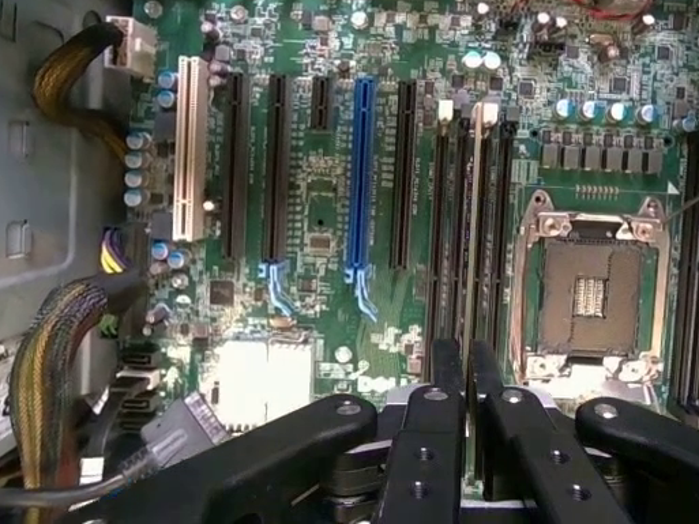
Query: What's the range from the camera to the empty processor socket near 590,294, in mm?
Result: 265 mm.
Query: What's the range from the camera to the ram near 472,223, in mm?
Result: 257 mm.
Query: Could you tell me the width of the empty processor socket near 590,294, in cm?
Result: 4.7 cm.
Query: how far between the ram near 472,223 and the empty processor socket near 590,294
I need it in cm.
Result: 7.0 cm.
